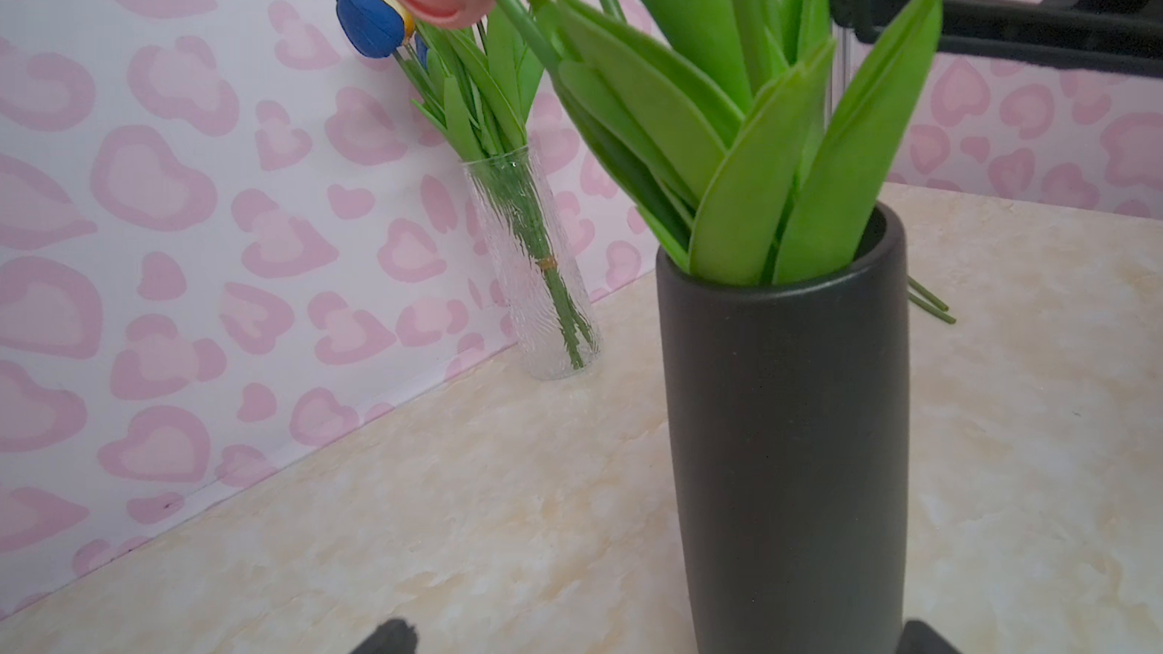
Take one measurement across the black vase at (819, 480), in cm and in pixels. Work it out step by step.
Physical size ≈ 7.3 cm
Edges: (677, 492), (906, 473)
Size in the image = √((906 − 677)² + (492 − 473)²) = 230 px
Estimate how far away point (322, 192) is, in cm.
45.3
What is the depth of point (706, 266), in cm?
12.1
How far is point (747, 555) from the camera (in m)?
0.161
